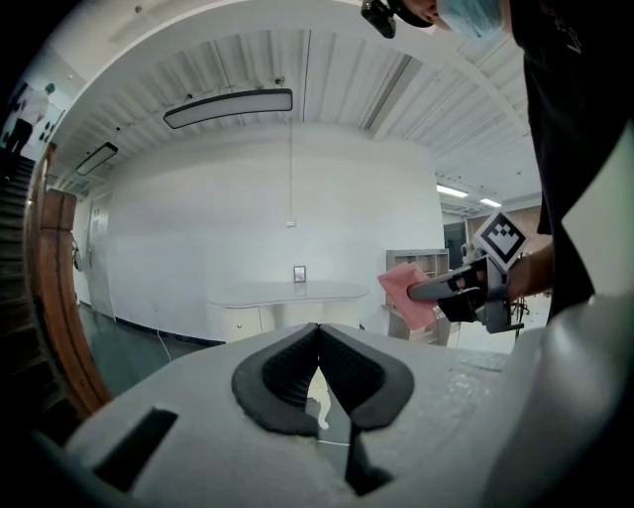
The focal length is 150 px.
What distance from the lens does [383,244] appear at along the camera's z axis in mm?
1525

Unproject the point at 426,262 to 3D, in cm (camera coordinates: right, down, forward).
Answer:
(127.8, 13.2, 150.2)

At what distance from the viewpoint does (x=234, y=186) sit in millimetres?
1364

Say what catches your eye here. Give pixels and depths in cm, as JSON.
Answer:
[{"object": "cloth", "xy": [413, 312], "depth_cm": 21.6}]

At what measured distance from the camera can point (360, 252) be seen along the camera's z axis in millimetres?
1490

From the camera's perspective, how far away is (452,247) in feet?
5.68

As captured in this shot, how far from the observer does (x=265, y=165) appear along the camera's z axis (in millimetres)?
1409

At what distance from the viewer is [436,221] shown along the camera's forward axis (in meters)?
1.64

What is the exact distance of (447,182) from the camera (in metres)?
2.47

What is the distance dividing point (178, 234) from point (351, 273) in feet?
6.22

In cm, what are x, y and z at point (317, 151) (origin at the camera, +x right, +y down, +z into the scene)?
(1.3, -110.8, 147.7)

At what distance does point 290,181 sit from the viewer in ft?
4.71

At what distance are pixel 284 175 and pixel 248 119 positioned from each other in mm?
913

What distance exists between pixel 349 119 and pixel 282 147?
2.906 ft

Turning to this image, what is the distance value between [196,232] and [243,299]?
1.03 metres

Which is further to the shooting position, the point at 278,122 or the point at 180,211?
the point at 278,122

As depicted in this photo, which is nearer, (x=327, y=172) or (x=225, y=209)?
(x=225, y=209)

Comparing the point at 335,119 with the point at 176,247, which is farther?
the point at 335,119
